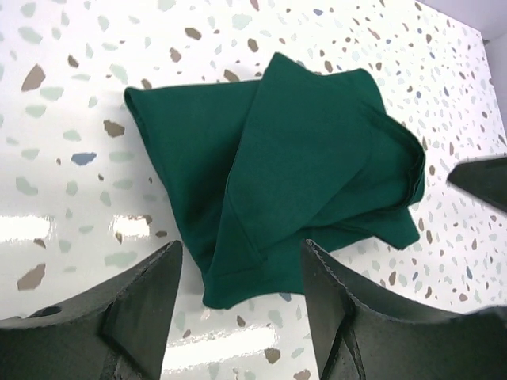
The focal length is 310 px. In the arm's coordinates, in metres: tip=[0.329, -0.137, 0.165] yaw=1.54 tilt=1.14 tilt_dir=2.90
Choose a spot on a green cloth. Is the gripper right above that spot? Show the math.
Green cloth: pixel (268, 164)
Going straight down, the gripper lands at: (192, 253)
Error right in the picture: about 0.043 m
Error up in the picture: about 0.063 m
Picture right, in the arm's axes = (cos(yaw), sin(yaw)) = (cos(1.54), sin(1.54)) = (0.031, 1.000)
Picture up, in the arm's axes = (-sin(yaw), cos(yaw)) = (-1.000, 0.031)
Move = error right * picture right + error up * picture up = 0.043 * (0.031, 1.000) + 0.063 * (-1.000, 0.031) = (-0.062, 0.045) m
Target = tip + move = (0.329, -0.137) + (-0.062, 0.045) = (0.267, -0.092) m
Distance to move = sqrt((-0.062)^2 + 0.045^2) = 0.077 m
Lined up (within 0.02 m)? 0.077 >= 0.02, so no
